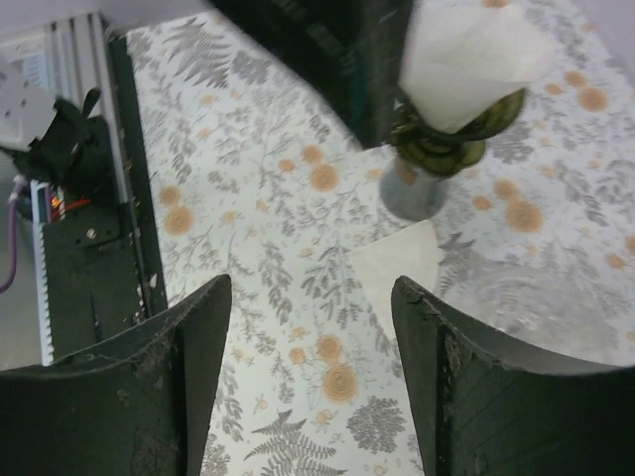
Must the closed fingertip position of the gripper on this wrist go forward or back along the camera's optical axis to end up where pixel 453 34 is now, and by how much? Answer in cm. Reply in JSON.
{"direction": "forward", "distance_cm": 15.8}

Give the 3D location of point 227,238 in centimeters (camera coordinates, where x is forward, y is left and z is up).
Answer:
(50.5, 11.4, 0.1)

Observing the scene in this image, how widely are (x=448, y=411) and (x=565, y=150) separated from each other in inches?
22.15

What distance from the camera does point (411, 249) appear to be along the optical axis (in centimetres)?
49.2

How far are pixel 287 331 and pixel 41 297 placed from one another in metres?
0.315

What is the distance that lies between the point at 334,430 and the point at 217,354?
35.0cm

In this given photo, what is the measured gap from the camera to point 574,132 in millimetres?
537

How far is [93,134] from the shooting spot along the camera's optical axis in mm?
552

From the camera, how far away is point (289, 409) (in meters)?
0.437

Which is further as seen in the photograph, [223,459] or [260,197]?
[260,197]

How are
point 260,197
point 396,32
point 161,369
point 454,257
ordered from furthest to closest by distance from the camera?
1. point 260,197
2. point 454,257
3. point 396,32
4. point 161,369

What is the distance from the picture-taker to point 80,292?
48.4cm

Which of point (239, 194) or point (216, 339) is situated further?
point (239, 194)

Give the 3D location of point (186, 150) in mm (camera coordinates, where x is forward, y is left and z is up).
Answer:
(550, 184, 127)

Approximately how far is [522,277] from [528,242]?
4.7 centimetres

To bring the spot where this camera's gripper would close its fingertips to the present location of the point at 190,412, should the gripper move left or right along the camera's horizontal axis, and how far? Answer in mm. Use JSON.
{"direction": "left", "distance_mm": 30}

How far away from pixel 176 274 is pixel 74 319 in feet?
0.434

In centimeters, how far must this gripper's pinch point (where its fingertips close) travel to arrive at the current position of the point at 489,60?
25.1

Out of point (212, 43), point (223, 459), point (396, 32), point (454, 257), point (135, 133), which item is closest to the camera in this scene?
point (396, 32)

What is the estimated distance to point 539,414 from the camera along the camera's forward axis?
0.054 meters

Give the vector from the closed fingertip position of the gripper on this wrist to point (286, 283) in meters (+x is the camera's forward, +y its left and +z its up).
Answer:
(0.335, 0.035, -0.037)

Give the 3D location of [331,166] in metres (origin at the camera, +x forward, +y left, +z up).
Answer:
(0.534, -0.022, 0.101)

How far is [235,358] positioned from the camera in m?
0.457

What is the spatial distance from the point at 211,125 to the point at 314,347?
13.57 inches

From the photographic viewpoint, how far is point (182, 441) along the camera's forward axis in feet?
0.309

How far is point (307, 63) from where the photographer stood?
0.425 ft

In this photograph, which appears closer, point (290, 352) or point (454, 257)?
point (290, 352)
